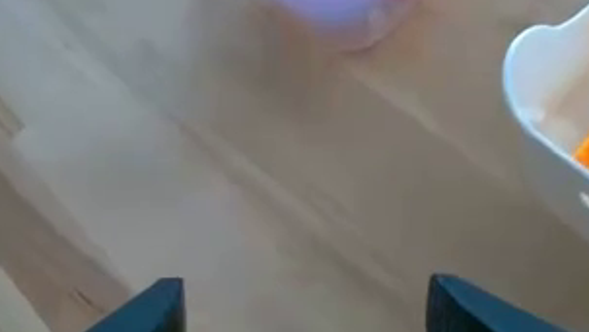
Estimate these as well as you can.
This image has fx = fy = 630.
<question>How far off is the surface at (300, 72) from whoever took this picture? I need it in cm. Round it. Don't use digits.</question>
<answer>thirty centimetres</answer>
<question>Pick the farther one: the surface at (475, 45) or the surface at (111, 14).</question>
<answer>the surface at (111, 14)</answer>
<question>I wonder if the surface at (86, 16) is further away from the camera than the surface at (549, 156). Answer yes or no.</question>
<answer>yes</answer>
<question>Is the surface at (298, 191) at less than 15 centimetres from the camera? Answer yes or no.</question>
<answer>no</answer>
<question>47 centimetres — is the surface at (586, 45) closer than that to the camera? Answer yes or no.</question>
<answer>yes</answer>
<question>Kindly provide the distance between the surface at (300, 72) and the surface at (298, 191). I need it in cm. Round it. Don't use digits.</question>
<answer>six centimetres</answer>
